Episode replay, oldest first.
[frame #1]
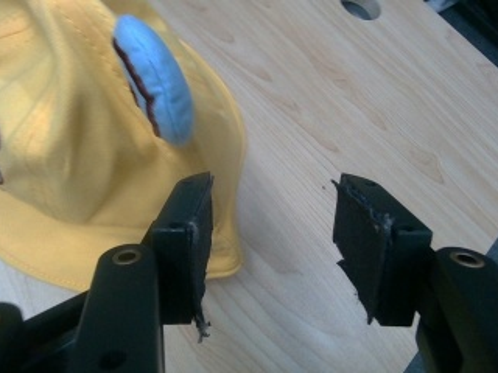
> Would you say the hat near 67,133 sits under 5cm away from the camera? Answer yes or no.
no
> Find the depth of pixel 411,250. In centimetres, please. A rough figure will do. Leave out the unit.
7
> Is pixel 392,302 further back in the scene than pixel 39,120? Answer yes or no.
no
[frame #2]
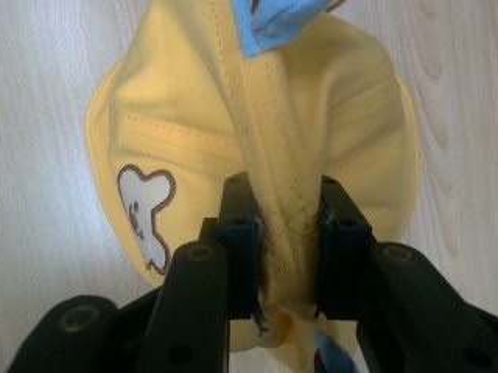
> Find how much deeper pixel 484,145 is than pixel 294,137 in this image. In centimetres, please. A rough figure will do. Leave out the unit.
17
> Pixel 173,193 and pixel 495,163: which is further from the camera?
pixel 495,163
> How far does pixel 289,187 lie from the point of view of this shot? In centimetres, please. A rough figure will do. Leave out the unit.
9
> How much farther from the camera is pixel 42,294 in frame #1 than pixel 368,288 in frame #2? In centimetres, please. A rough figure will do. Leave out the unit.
12
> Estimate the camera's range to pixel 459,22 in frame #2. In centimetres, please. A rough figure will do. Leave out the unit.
24
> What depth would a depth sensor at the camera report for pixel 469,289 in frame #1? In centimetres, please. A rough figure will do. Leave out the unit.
6
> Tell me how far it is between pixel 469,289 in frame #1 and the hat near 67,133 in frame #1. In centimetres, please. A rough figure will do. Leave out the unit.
13
